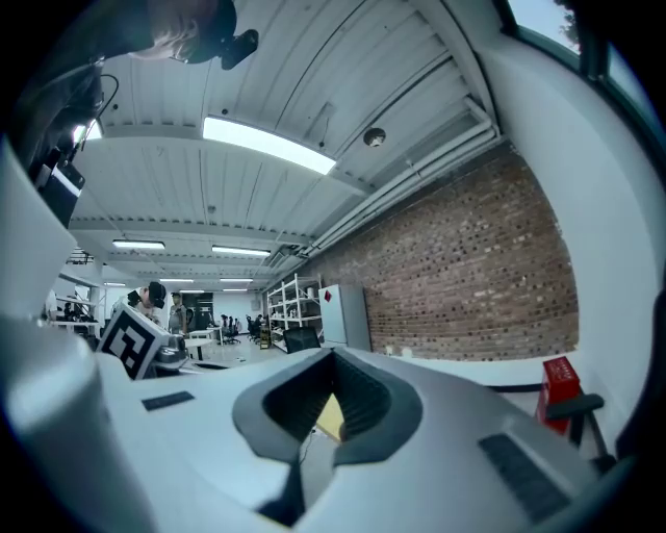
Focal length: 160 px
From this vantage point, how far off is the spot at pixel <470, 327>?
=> ~130.9 centimeters.
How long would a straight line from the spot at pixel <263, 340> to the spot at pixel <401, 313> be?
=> ~446.7 centimeters.
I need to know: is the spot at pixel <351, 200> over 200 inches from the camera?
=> Nope.
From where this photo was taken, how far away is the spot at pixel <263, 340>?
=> ~460.5 centimeters.
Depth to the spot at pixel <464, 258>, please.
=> ~141.5 centimeters.
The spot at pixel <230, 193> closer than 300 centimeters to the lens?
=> Yep.
